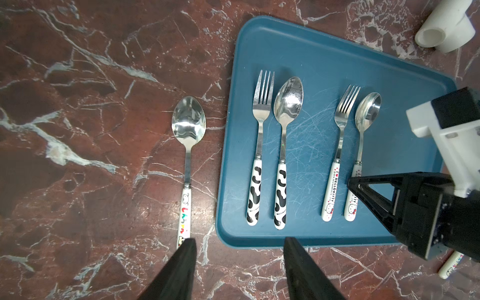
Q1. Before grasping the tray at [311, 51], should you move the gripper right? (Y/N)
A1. Y

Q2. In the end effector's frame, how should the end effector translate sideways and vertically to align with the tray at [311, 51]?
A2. right by 3.7 inches, up by 3.7 inches

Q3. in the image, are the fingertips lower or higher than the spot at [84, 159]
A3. lower

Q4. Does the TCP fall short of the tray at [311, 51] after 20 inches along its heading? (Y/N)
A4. N

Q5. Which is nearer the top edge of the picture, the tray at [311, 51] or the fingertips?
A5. the tray at [311, 51]

